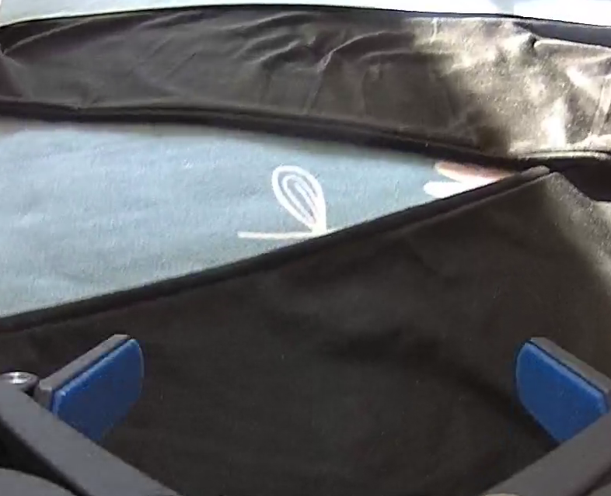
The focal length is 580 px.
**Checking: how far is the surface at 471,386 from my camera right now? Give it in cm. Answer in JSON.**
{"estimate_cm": 24.5}

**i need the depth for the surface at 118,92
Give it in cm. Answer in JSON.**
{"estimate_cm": 42.3}

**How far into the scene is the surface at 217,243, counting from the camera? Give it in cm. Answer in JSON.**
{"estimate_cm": 31.1}

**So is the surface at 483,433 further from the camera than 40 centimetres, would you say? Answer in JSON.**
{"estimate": false}

